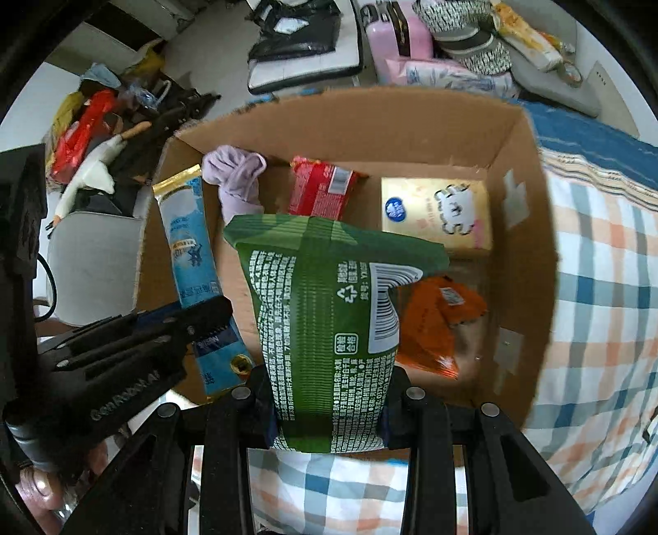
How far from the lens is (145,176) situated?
1375 millimetres

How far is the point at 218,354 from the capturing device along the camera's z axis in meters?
0.144

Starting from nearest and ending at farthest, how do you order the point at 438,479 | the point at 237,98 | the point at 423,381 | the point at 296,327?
1. the point at 438,479
2. the point at 296,327
3. the point at 423,381
4. the point at 237,98

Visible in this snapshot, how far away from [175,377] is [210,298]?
71mm

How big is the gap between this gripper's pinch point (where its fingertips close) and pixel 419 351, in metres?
0.083

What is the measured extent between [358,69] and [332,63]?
0.091 meters

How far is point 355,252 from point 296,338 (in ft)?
0.097

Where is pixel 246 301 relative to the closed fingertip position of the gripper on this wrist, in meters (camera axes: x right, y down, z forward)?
(-0.092, -0.012, 0.148)

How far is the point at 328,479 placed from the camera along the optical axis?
0.231 metres

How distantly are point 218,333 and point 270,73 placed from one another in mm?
947

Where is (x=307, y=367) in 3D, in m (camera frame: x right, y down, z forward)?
(-0.006, 0.026, 0.071)

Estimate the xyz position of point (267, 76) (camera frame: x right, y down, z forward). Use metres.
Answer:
(-0.216, -0.731, 0.676)

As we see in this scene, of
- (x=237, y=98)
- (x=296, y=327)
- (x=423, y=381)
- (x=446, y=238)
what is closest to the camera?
(x=296, y=327)

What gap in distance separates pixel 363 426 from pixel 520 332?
14.1cm

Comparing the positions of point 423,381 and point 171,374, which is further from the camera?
point 423,381

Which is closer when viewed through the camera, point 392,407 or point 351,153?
point 392,407

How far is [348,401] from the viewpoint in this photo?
0.243 feet

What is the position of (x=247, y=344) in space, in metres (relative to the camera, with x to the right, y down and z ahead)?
(-0.091, 0.073, 0.272)

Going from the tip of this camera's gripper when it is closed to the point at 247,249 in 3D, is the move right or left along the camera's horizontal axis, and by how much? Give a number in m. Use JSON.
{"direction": "left", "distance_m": 0.024}

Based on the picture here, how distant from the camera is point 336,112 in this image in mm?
175

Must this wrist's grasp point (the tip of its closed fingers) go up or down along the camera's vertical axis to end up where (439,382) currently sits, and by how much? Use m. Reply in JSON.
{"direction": "down", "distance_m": 0.061}

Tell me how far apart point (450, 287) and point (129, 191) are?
2.032 meters

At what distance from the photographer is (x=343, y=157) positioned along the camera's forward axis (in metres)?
0.246

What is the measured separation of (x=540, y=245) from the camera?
0.122 metres

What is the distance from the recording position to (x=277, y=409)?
0.249ft

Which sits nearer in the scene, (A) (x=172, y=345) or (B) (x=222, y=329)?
(A) (x=172, y=345)

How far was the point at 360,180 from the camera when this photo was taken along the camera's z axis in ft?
0.815
